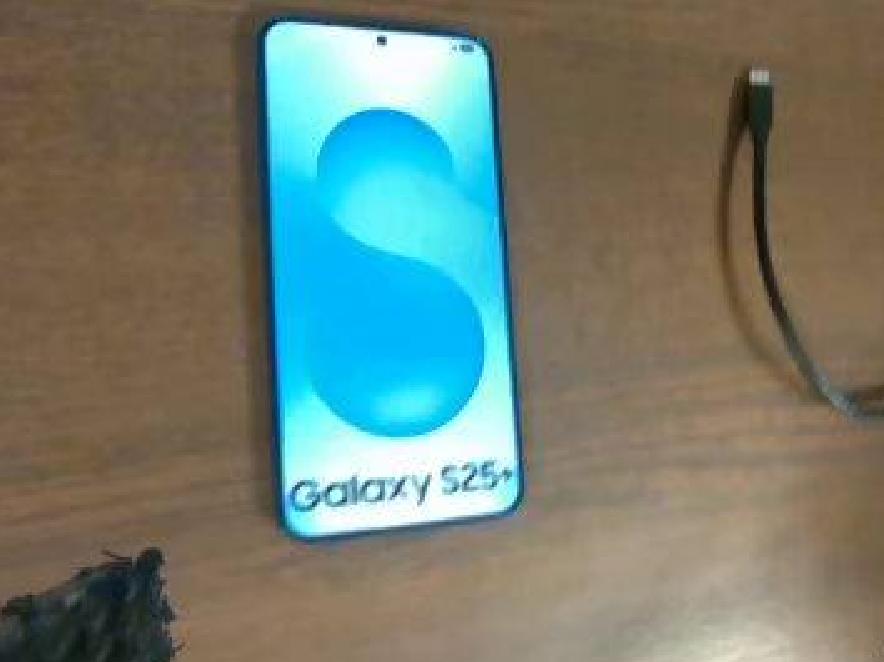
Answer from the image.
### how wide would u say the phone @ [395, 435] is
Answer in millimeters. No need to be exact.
I'd estimate 74 mm.

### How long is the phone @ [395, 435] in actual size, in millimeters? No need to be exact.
155 mm end to end.

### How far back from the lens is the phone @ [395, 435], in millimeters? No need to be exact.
Approximately 246 mm.

